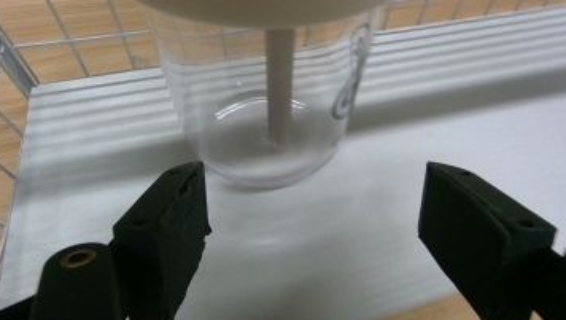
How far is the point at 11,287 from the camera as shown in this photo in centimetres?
12.4

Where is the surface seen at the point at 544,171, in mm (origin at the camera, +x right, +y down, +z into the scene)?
(120, 5, 159)

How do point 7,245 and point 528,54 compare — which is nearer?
point 7,245

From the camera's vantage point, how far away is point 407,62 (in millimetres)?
197

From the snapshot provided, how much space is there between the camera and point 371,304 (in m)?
0.124

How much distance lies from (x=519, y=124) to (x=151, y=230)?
183mm

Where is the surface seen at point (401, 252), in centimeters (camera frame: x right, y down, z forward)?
(4.6, 3.6, 13.5)

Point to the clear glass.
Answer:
(264, 101)

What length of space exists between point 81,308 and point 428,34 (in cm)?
22.5

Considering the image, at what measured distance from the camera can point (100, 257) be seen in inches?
2.41

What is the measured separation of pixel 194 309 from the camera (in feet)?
0.397

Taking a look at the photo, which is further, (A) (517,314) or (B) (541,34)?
(B) (541,34)

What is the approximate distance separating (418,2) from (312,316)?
0.241 meters

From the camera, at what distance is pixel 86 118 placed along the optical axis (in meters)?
0.169

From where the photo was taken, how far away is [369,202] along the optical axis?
0.481ft

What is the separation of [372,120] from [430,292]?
0.083 meters

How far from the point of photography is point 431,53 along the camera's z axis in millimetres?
203

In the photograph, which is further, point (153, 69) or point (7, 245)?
point (153, 69)
